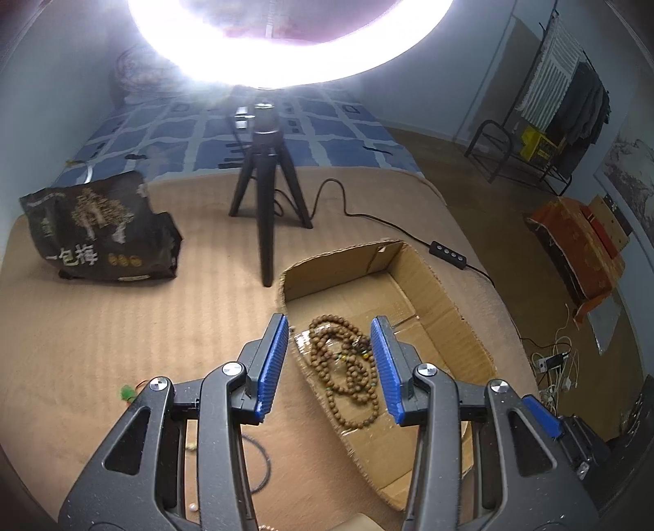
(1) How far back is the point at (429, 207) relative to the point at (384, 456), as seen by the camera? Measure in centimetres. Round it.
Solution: 28 cm.
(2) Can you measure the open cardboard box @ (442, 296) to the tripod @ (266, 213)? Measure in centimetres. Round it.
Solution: 22 cm.
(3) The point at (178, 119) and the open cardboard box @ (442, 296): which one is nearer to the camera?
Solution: The open cardboard box @ (442, 296).
